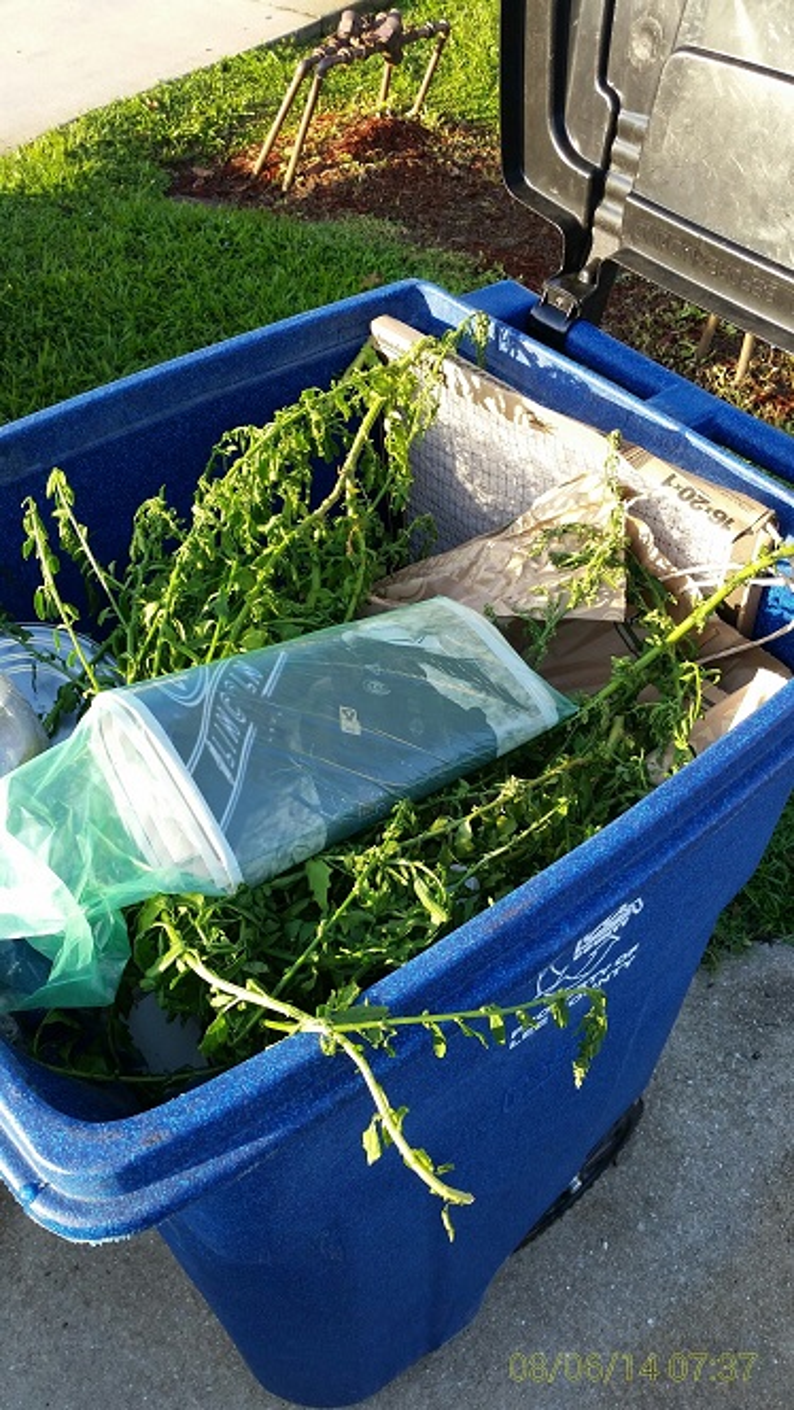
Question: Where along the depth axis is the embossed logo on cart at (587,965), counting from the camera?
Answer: The camera sees the embossed logo on cart at (587,965) at a depth of 164 cm.

